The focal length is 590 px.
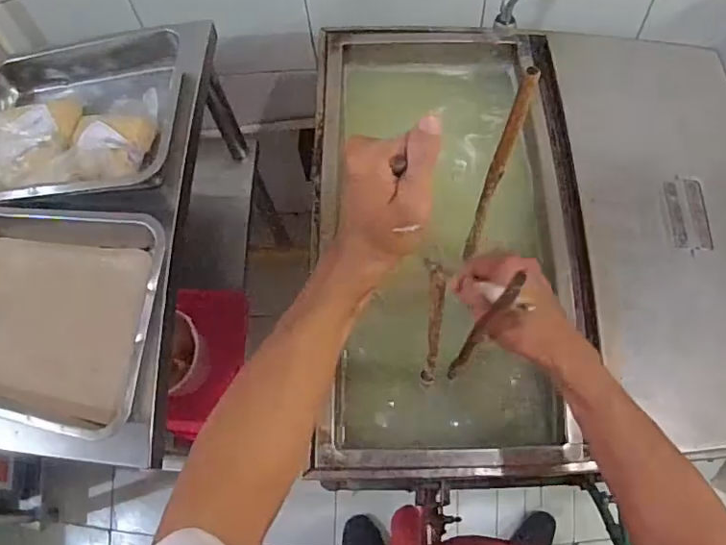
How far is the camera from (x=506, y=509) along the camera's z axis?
4.366 ft

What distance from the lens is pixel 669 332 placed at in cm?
63.8

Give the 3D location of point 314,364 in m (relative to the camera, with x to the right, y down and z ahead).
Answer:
(-0.033, 0.062, 0.398)

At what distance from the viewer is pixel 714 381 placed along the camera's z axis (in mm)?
613

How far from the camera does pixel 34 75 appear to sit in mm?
839

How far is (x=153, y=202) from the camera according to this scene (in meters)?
0.718

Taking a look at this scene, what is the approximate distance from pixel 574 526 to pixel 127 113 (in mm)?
1317

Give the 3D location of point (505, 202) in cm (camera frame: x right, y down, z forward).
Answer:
(18.8, -9.3, 76.5)

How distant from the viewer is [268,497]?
374mm

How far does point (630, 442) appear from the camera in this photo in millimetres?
406

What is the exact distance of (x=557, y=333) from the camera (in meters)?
0.478

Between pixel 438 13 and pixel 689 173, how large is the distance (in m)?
0.461

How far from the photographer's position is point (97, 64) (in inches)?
31.01

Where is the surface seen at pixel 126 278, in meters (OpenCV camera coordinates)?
(-0.295, 0.006, 0.697)
